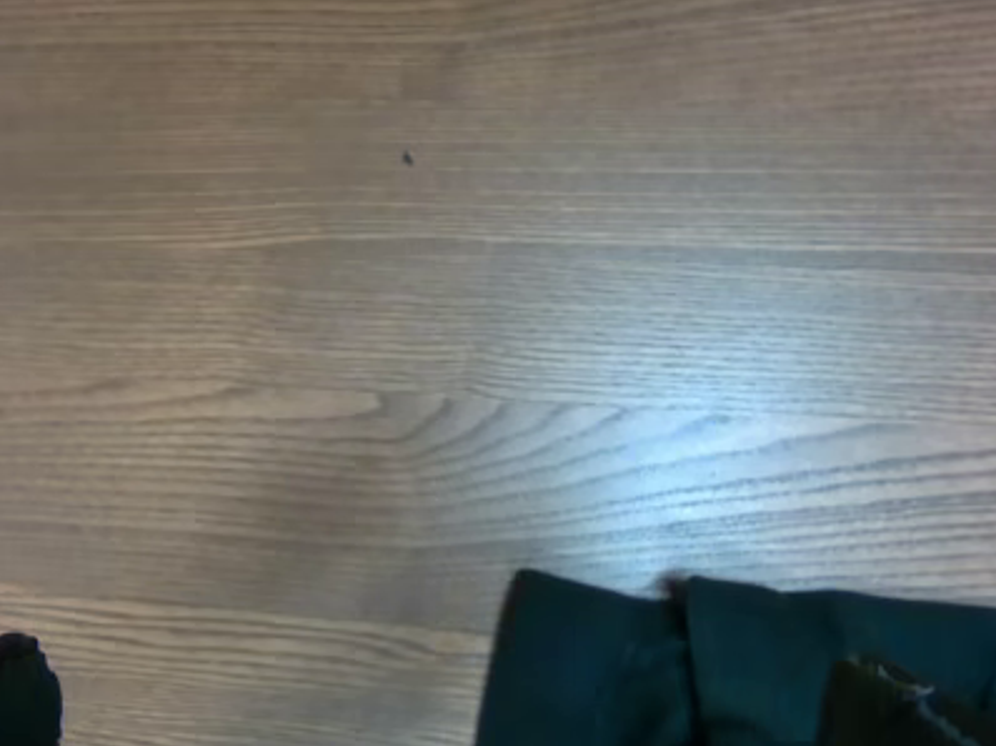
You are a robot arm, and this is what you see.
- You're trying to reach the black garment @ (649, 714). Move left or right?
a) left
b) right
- b
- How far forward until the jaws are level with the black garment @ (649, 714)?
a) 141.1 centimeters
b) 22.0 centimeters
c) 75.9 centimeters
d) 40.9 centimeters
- b
